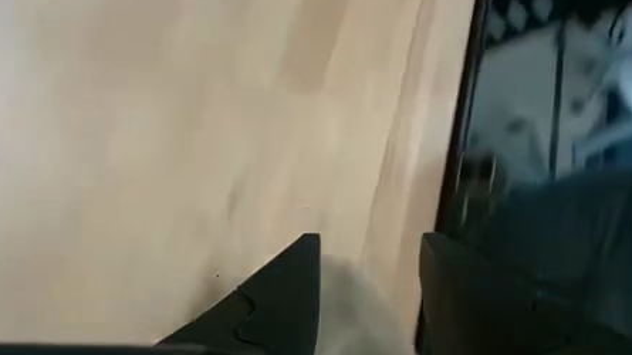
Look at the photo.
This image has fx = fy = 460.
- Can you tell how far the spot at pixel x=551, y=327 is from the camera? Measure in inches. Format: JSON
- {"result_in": 2.4}
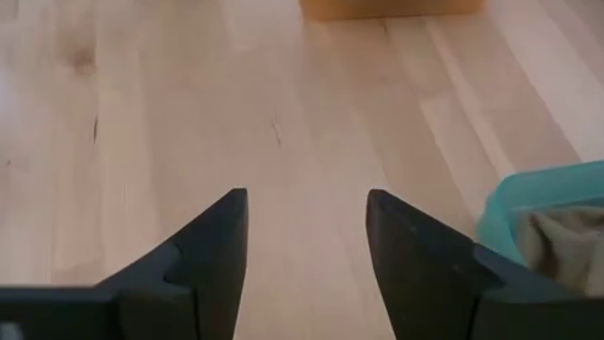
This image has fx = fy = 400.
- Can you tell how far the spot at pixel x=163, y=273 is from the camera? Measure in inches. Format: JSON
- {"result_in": 2.4}
